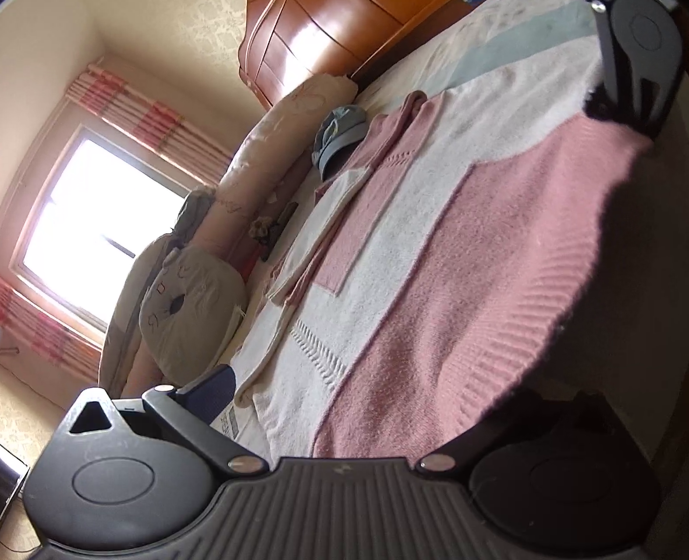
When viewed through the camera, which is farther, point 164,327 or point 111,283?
point 111,283

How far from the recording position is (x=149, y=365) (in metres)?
0.832

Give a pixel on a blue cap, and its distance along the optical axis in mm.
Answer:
[341, 131], 662 mm

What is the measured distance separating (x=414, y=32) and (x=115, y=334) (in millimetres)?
1297

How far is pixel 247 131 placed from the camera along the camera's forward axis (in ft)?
7.999

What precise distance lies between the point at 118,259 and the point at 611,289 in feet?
9.742

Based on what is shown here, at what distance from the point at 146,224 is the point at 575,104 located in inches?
113.06

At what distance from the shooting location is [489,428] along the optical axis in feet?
0.230

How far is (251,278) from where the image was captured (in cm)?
81.0

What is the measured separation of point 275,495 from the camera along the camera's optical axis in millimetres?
49

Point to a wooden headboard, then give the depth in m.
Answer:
(328, 34), 0.908 m

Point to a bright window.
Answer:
(96, 214)

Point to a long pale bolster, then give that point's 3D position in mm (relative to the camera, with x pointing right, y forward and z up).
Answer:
(275, 140), at (-205, 907, 420)

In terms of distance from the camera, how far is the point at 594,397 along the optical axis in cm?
7.2

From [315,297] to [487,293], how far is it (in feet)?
0.740

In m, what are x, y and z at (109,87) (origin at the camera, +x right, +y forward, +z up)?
(-1.959, 1.847, 1.638)

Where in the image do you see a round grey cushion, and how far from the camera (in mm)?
[192, 302], 691 mm

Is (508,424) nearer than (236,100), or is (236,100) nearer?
(508,424)

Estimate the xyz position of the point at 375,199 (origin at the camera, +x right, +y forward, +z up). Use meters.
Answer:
(0.035, 0.362, 0.091)

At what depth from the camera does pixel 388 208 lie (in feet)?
1.054

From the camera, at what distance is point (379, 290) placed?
0.849 ft
